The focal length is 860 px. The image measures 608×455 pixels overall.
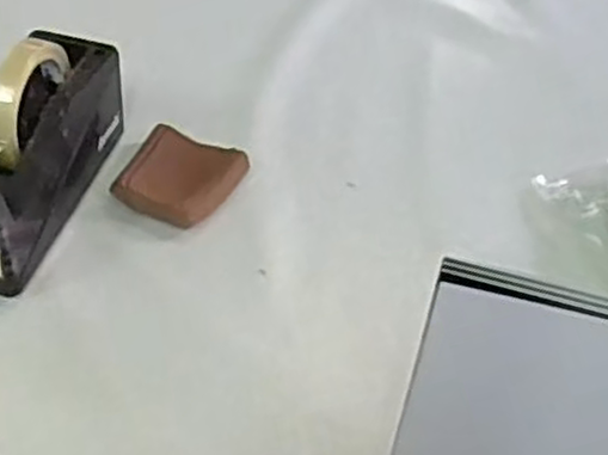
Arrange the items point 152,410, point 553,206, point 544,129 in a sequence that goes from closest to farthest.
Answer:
1. point 152,410
2. point 553,206
3. point 544,129

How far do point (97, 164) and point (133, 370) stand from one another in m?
0.20

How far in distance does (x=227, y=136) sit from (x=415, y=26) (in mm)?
270

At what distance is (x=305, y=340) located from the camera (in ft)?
1.99

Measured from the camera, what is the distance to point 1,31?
83.5 cm

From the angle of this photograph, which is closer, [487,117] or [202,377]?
[202,377]

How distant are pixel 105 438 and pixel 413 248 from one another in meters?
0.27

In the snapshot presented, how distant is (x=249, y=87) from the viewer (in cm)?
80.2

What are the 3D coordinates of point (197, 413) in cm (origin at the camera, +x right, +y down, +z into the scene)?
(-6.9, 12.0, 55.9)

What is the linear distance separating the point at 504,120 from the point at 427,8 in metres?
0.20

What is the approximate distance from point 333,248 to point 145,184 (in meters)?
0.15

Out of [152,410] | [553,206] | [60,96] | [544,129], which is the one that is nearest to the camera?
[152,410]

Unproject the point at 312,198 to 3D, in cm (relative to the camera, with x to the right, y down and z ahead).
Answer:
(0.7, -2.4, 70.6)

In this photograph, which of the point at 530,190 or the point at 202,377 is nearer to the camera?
the point at 202,377

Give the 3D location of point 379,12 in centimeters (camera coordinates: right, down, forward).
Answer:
(7.9, -22.7, 90.4)

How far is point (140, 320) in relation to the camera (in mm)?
598

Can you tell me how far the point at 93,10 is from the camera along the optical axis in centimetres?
92.6

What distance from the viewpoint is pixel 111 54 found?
2.231ft

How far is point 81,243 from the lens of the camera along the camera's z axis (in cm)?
63.9

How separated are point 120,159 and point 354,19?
310 mm

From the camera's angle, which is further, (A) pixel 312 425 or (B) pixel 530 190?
(B) pixel 530 190

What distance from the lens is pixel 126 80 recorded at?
832mm

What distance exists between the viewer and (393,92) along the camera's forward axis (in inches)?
32.08
